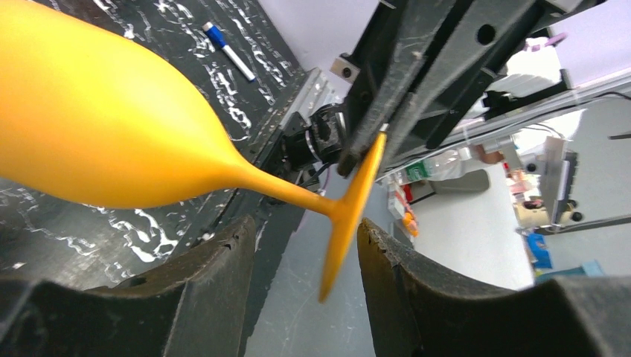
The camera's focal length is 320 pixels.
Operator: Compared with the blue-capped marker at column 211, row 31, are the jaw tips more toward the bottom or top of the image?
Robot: bottom
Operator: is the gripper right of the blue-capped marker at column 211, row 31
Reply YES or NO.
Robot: YES
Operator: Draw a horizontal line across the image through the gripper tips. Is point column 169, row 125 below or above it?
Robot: above
